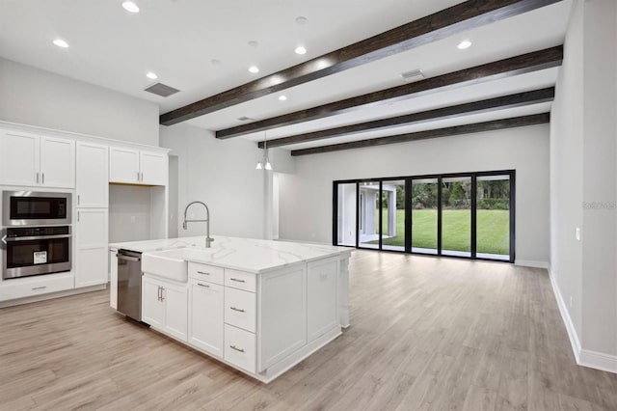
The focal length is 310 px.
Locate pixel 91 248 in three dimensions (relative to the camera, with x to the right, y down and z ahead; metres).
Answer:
(-3.28, 0.65, 4.61)

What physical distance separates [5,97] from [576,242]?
7019 mm

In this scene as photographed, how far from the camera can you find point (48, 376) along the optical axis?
7.73 ft

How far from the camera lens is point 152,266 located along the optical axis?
10.2ft

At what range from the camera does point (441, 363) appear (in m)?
2.58

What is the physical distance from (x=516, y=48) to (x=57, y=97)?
639 centimetres

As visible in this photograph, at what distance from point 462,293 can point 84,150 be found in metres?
6.05

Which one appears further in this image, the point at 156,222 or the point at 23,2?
the point at 156,222

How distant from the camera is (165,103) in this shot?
5.79 meters

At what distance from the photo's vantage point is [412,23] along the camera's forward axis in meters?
3.16

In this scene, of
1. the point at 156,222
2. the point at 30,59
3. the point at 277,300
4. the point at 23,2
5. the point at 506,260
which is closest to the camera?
the point at 277,300

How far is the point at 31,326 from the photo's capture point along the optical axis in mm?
3336

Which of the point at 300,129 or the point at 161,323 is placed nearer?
the point at 161,323

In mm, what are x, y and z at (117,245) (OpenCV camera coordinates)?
(-2293, 479, 3660)

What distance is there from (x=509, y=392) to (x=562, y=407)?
292 mm

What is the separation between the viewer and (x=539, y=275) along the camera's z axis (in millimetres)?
5848

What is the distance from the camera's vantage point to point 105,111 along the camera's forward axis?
5086mm

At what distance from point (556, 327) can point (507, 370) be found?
142 centimetres

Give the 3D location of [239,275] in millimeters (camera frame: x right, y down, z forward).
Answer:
(-526, 533, 2330)

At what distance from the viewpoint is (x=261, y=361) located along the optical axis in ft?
7.36

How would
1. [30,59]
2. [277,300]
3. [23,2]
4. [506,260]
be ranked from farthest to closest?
[506,260]
[30,59]
[23,2]
[277,300]

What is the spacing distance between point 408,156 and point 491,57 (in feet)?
14.1

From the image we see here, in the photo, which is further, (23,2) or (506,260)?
(506,260)
